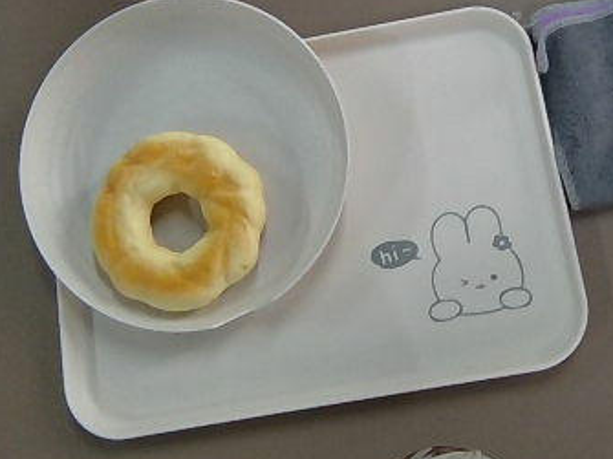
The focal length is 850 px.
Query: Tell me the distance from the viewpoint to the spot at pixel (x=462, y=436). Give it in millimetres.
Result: The camera is 477 millimetres from the spot at pixel (x=462, y=436).
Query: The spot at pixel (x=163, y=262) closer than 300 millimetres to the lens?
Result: Nope
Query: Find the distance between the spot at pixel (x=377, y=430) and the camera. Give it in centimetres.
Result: Depth: 48.7 centimetres.
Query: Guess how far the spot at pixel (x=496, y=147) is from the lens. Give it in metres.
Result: Around 0.494 metres.
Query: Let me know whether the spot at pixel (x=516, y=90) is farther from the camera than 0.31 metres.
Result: Yep
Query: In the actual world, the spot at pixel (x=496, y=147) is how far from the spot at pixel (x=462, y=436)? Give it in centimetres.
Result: Somewhere around 16.8 centimetres.
